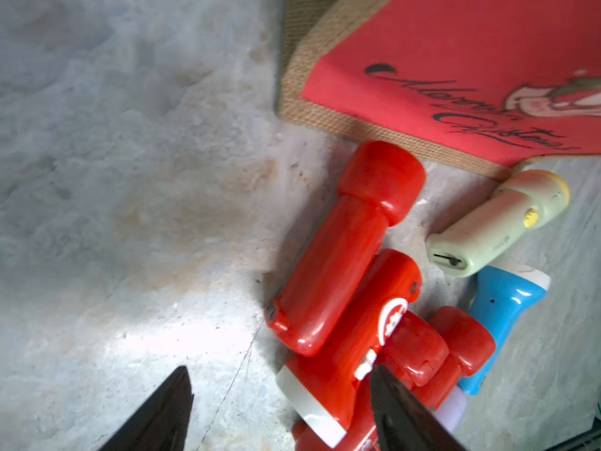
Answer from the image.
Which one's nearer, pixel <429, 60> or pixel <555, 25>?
pixel <555, 25>
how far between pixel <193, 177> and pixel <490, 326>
0.265 metres
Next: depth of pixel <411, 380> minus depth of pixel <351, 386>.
0.026 metres
